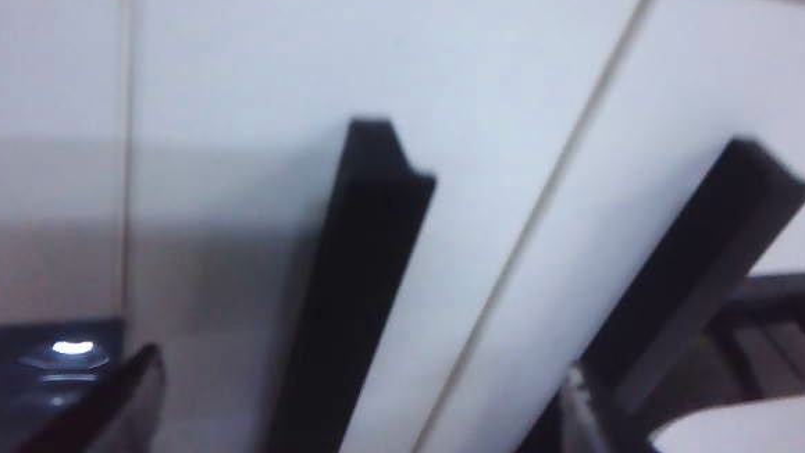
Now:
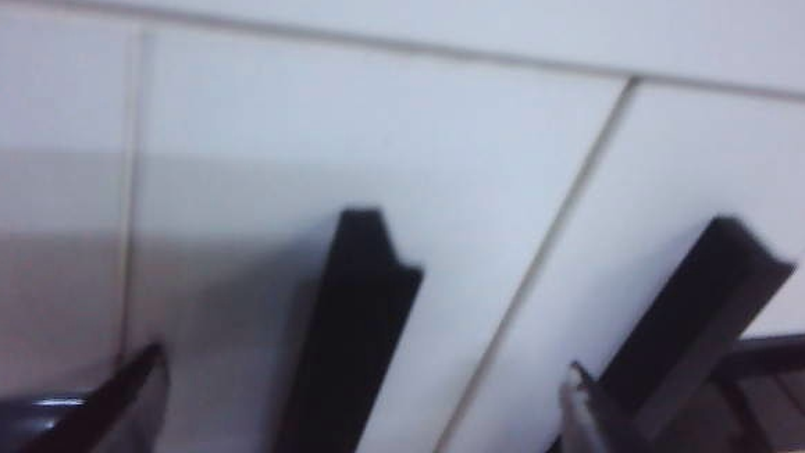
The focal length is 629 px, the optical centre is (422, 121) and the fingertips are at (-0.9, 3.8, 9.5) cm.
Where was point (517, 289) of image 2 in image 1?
[527, 221]
